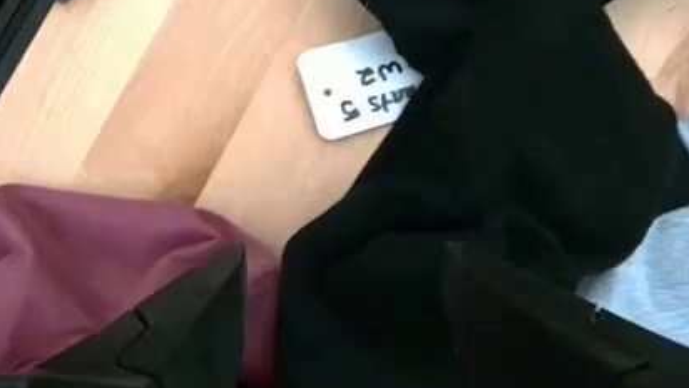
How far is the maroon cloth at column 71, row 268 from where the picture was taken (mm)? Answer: Roughly 184 mm
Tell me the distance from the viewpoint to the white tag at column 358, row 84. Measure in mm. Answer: Roughly 199 mm
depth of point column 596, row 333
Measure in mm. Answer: Roughly 70 mm
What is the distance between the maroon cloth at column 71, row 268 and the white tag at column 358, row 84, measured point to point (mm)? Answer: Roughly 123 mm
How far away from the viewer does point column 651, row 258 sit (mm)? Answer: Roughly 191 mm
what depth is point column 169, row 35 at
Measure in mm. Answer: Roughly 202 mm
